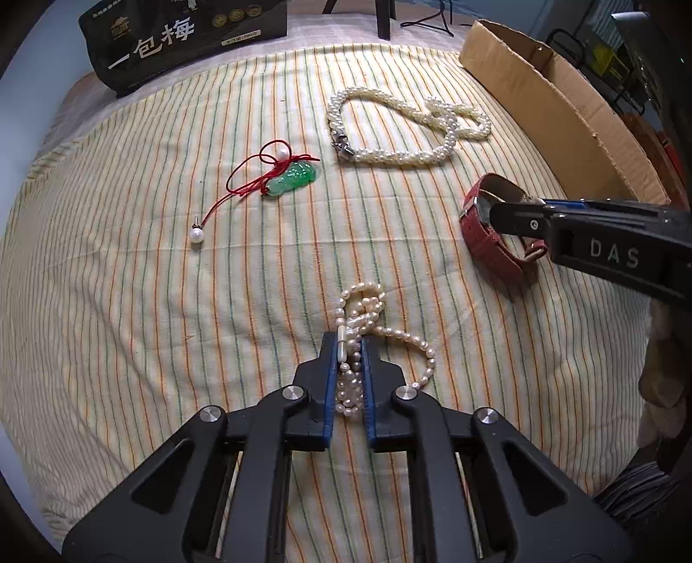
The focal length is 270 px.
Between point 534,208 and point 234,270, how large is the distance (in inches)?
5.95

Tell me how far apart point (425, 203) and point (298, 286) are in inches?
3.29

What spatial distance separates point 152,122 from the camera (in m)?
0.156

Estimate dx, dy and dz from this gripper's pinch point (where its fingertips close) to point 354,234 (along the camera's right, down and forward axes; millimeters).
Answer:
(4, -55, 5)

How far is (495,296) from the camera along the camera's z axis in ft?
0.429

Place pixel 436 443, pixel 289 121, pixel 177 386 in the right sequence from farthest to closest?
pixel 289 121 > pixel 177 386 > pixel 436 443

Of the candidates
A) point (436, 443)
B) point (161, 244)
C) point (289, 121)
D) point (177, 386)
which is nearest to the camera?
point (436, 443)

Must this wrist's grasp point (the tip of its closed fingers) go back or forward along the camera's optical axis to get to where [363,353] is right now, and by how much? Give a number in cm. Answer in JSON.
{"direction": "back", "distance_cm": 2.9}

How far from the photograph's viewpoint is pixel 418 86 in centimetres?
18.5

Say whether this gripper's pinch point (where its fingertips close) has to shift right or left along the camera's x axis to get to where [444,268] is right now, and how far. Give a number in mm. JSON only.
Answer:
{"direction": "right", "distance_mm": 51}

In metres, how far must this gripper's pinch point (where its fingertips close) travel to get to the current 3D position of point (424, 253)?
0.061

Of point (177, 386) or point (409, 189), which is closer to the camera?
point (177, 386)

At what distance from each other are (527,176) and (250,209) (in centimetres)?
19.7

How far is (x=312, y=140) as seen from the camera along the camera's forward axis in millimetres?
155

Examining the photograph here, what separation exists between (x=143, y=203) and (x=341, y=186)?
131 millimetres

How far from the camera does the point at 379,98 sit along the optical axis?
17.3cm

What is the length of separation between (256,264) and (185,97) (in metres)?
0.185

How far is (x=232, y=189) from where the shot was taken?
14.0 centimetres

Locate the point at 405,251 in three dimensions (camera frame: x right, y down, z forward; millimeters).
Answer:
(30, -11, 134)

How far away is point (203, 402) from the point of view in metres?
0.106

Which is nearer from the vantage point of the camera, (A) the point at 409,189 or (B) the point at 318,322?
(B) the point at 318,322

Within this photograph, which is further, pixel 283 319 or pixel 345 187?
pixel 345 187

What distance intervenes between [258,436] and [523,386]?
138 millimetres

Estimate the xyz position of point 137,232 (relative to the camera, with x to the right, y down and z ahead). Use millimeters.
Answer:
(-131, -25, 127)

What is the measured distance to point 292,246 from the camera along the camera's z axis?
5.21 inches

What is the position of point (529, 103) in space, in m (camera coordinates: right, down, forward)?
(0.156, -0.145, 0.152)

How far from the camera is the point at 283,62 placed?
0.605 ft
